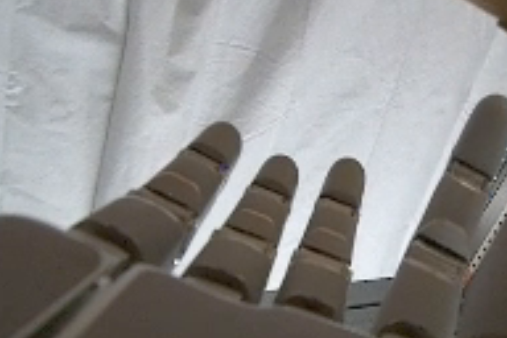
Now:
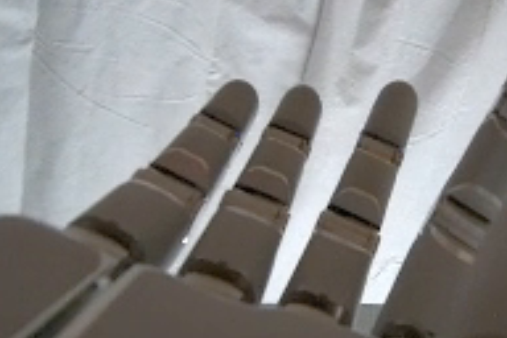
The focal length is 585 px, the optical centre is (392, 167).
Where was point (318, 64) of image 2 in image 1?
[130, 74]
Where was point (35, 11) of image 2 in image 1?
out of view
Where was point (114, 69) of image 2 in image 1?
out of view
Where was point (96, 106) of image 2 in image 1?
out of view
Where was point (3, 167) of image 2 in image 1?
out of view
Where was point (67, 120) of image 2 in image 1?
out of view
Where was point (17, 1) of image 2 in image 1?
out of view
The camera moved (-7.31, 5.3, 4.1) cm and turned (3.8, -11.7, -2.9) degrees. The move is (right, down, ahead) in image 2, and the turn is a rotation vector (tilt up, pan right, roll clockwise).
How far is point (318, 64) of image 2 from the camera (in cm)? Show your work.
Same point in image 1: (130, 74)
Lens distortion: small, but non-square pixels can throw off triangulation
Estimated depth ≈ 76.4 cm
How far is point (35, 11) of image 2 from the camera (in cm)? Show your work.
Same point in image 1: out of view, so can't triangulate
Estimated depth ≈ 62.8 cm
